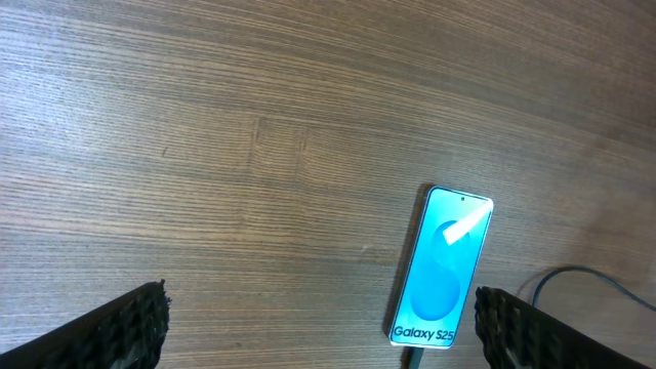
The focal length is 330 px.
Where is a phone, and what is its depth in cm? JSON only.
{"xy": [456, 214], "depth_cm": 29.5}
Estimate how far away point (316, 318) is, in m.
0.279
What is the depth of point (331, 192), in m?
0.269
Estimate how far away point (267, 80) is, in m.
0.244
